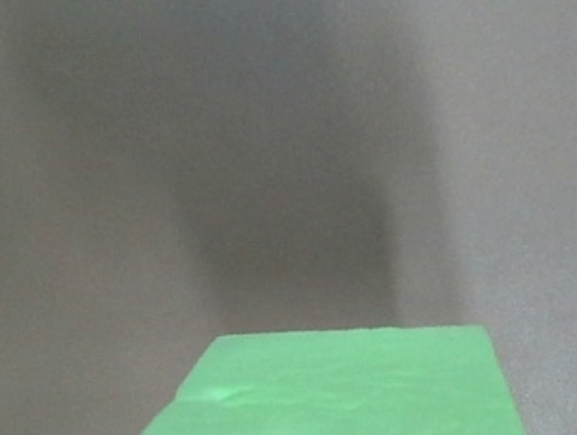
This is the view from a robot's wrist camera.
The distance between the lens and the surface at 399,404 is 12 cm.
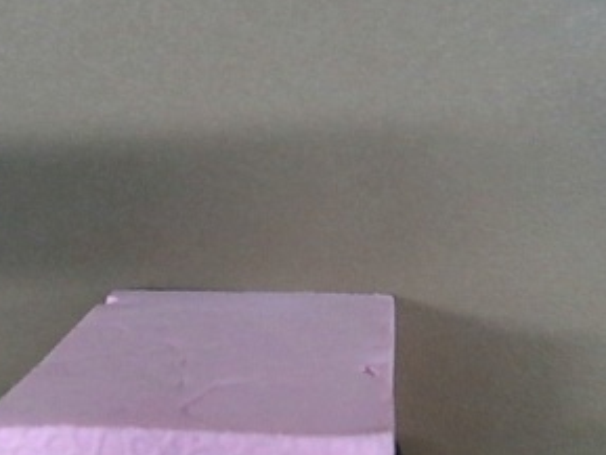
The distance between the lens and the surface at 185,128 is 17 cm.
